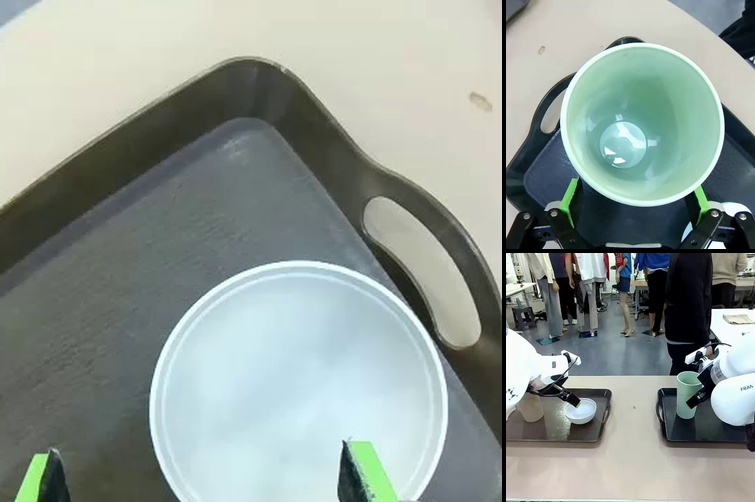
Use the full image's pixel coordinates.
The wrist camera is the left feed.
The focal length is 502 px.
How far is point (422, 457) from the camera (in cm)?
18.1
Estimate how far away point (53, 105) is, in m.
0.272
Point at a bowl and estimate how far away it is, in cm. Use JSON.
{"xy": [296, 404], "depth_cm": 22.4}
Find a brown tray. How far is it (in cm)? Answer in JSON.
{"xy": [83, 252], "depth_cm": 25.5}
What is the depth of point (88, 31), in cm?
27.8
